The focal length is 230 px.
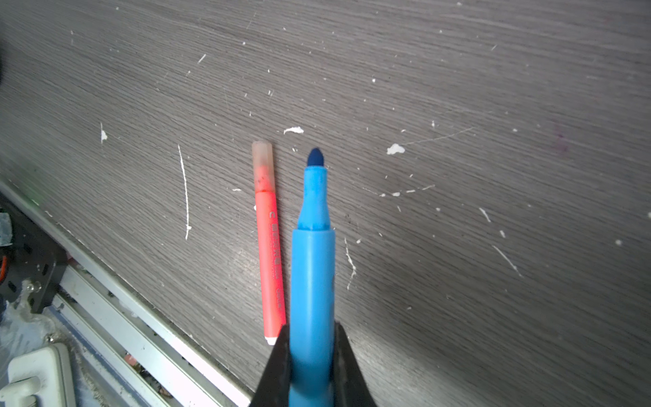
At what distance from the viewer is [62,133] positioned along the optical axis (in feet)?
0.816

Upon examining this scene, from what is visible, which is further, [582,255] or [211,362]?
[211,362]

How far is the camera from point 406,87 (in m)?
0.155

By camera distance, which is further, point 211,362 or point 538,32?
point 211,362

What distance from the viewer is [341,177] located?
0.531ft

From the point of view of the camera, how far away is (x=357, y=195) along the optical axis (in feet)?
0.519

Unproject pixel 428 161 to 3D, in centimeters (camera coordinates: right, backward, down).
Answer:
(7.5, -14.8, -2.7)

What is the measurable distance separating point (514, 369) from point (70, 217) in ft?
1.267

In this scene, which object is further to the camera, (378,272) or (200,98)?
(200,98)

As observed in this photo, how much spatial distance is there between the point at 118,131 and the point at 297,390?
0.903ft

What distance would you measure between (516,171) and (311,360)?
0.151 meters

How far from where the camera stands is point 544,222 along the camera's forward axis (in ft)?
0.424

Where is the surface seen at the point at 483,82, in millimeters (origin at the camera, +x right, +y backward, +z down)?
(108, -143, -72)

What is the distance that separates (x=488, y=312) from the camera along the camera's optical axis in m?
0.133

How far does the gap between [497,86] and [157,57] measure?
0.925ft

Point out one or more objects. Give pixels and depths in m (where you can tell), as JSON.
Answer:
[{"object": "uncapped blue pen", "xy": [313, 253]}, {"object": "red pen", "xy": [270, 253], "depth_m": 0.158}]

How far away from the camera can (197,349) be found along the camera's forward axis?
7.22 inches

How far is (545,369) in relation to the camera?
4.89 inches
